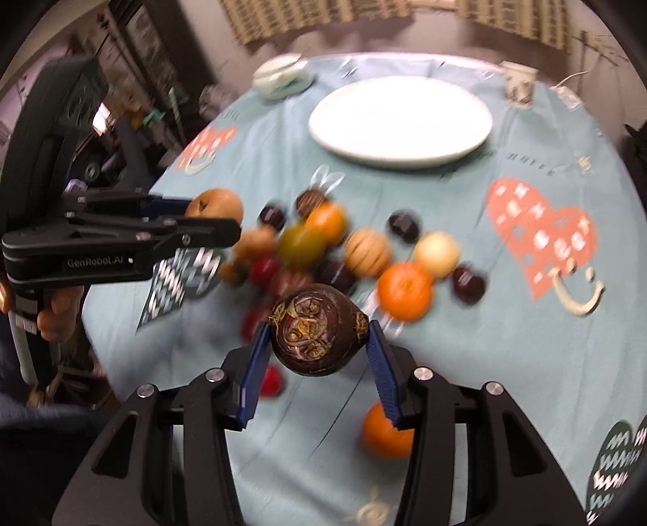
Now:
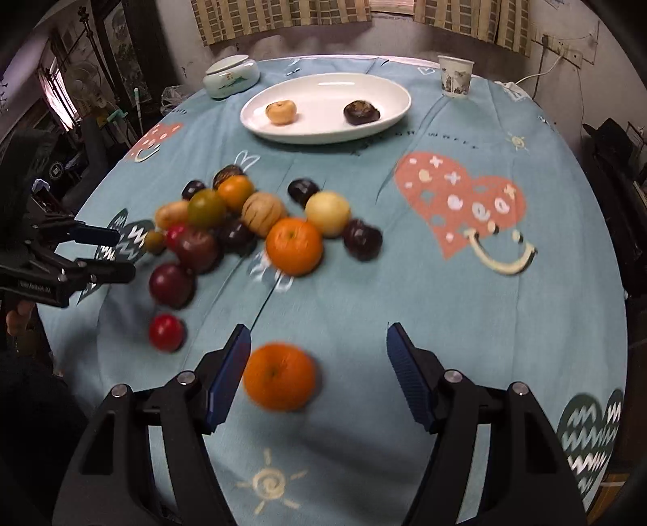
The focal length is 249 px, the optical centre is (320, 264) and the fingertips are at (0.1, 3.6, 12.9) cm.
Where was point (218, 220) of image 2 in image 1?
[316, 257]
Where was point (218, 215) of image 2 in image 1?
[317, 253]
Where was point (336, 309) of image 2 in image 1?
[445, 354]
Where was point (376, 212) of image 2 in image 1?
[475, 251]
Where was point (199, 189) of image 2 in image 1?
[280, 214]
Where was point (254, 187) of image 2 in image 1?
[346, 218]
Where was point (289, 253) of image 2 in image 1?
[407, 302]
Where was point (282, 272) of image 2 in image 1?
[391, 316]
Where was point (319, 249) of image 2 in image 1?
[429, 294]
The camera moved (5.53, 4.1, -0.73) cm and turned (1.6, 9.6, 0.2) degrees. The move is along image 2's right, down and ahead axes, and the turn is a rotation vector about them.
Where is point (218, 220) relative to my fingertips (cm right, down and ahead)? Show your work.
Same point in image 1: (316, 257)
Lens distortion: too large to triangulate
Estimated depth ~ 20.8 cm
Right of the camera ~ -9.2 cm
Down from the camera ~ -4.0 cm
Offset = (right, down, depth) - fingertips = (-9.2, -4.0, 20.8) - (0.1, 3.6, 12.9) = (-9.3, -7.6, 7.9) cm
Between the fingers? no
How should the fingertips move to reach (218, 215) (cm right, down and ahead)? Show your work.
Same point in image 1: (317, 253)
Lens distortion: too large to triangulate
Estimated depth ~ 20.7 cm
Right of the camera ~ -9.1 cm
Down from the camera ~ -4.4 cm
Offset = (right, down, depth) - fingertips = (-9.1, -4.4, 20.7) - (0.1, 3.6, 12.9) = (-9.2, -8.0, 7.8) cm
Between the fingers? no
